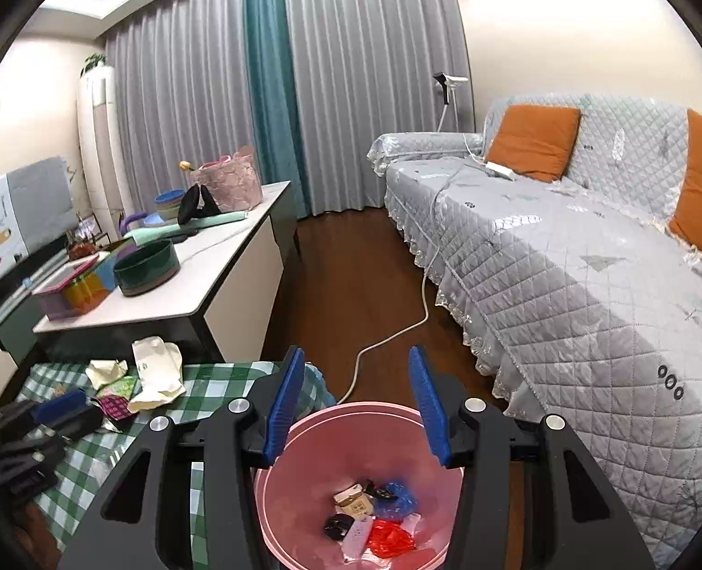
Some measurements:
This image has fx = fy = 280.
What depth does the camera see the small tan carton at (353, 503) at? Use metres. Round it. 0.38 m
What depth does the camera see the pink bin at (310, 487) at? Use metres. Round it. 0.35 m
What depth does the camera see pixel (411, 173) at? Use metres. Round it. 1.11 m
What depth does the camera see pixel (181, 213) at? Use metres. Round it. 0.71 m
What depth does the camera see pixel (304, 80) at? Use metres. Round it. 1.62 m
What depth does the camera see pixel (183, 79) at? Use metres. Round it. 1.45 m
